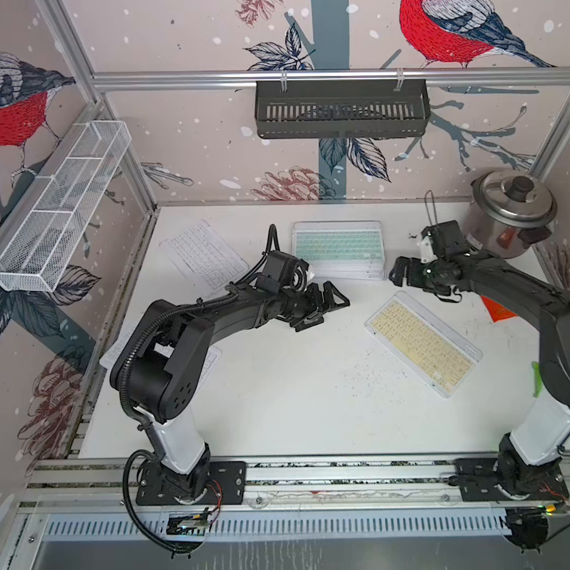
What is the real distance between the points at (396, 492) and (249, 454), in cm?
29.5
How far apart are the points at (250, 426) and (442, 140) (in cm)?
88.9
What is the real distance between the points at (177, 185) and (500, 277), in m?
0.97
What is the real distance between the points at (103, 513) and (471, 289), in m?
0.79
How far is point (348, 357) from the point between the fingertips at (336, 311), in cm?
11.3
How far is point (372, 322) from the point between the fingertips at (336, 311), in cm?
11.7
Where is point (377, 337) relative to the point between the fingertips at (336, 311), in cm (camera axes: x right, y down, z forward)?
10.1, 7.1, 3.8
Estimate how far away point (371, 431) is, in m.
0.82
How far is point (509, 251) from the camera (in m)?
1.07
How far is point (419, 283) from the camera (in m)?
0.86
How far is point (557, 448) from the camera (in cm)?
60.5
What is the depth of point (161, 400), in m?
0.47
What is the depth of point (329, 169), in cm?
119.9
